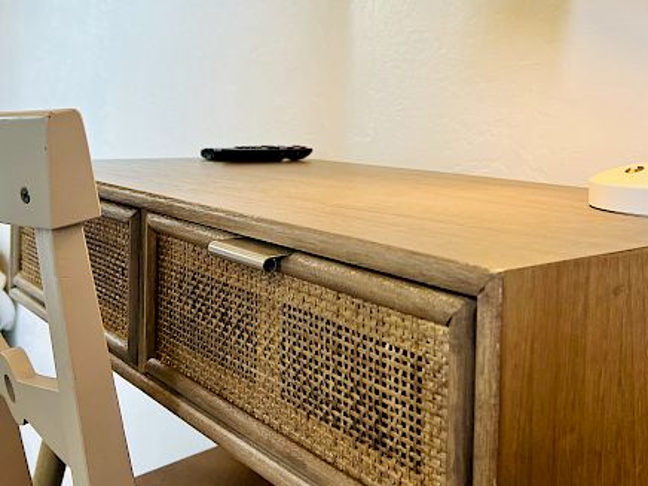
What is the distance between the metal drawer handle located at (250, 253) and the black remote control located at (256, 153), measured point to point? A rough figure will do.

~0.5 meters

